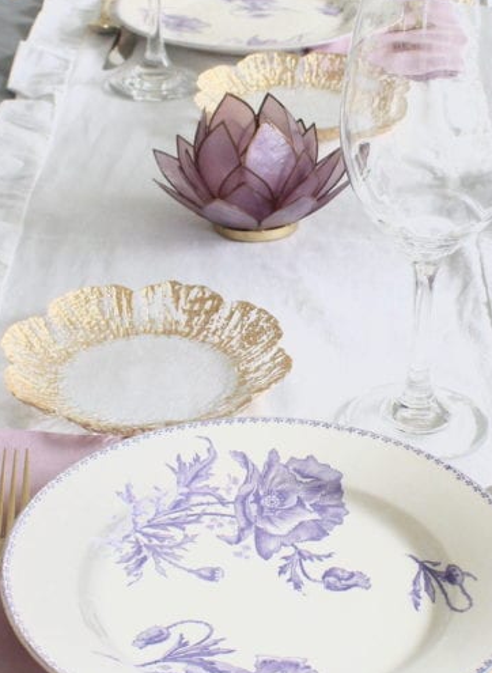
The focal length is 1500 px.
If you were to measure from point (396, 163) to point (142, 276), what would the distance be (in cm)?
23

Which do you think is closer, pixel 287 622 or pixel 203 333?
pixel 287 622

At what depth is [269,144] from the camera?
2.67ft

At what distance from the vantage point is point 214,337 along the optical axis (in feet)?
2.42

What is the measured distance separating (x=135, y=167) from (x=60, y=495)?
1.30 ft

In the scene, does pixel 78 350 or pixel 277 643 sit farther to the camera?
pixel 78 350

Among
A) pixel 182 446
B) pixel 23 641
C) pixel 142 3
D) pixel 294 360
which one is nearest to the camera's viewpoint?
pixel 23 641

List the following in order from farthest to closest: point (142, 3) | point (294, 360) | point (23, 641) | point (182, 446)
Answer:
point (142, 3) > point (294, 360) > point (182, 446) > point (23, 641)

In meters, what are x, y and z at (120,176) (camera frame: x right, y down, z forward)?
(-0.08, -0.10, 0.93)

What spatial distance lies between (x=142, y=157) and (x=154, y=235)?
116 mm

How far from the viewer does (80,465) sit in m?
0.60

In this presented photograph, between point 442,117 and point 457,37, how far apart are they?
0.04m

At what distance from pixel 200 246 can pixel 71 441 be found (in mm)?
225

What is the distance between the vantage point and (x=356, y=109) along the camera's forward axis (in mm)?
605

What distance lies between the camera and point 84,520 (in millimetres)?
575

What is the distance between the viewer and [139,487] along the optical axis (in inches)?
23.5

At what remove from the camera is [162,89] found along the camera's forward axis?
1.04m

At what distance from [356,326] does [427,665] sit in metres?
0.28

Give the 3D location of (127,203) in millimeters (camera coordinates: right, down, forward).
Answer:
(-71, -79, 895)

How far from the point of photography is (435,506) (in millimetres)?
580

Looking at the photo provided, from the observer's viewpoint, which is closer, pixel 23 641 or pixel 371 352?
pixel 23 641

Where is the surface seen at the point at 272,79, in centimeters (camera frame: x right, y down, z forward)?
(2, -18, 103)

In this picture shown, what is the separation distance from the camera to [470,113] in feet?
1.93
